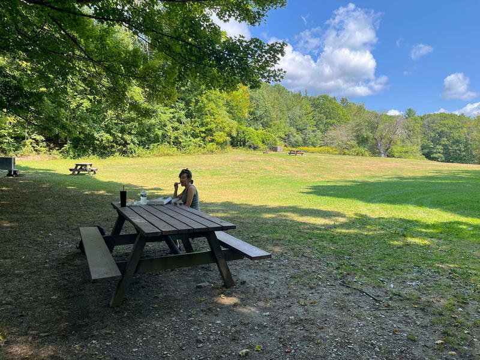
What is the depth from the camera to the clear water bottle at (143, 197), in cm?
505.9
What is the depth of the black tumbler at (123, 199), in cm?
476.2
